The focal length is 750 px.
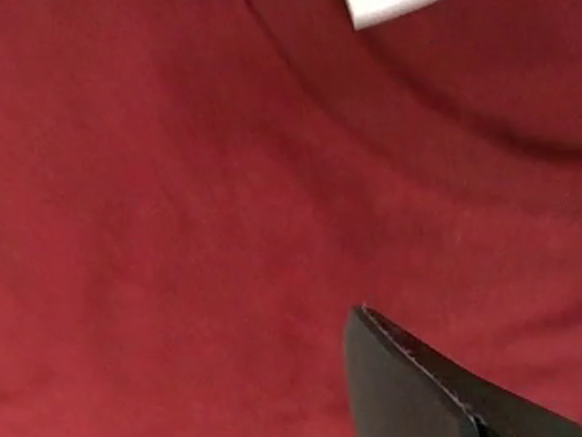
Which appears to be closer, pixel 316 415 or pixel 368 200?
pixel 368 200

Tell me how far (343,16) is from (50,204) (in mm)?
109

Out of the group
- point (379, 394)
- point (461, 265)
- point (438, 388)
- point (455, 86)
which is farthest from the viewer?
point (461, 265)

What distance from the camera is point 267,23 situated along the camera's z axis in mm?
179

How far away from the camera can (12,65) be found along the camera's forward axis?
19.7 cm

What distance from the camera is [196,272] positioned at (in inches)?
9.33

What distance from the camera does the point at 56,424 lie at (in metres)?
0.31

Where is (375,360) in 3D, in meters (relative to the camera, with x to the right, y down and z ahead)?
(0.014, 0.024, 0.129)

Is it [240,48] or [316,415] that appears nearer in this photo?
[240,48]

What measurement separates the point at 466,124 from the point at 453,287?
0.180ft

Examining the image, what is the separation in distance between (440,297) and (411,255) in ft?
0.06

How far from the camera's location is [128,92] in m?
0.20

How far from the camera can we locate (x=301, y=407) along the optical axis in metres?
0.27

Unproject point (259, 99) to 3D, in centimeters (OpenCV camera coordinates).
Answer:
(-0.8, -3.0, 19.3)

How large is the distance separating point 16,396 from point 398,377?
232mm

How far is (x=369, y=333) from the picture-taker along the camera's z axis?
132 millimetres

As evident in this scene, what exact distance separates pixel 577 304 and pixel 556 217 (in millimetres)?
33

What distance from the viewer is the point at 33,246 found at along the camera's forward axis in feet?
0.79

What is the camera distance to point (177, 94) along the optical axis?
0.20 metres

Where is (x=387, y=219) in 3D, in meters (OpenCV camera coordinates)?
(0.026, 0.000, 0.211)

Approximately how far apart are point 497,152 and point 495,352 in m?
0.07

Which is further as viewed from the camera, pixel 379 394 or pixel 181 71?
pixel 181 71

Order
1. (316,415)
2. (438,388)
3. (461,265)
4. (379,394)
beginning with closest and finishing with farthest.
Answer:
(438,388)
(379,394)
(461,265)
(316,415)
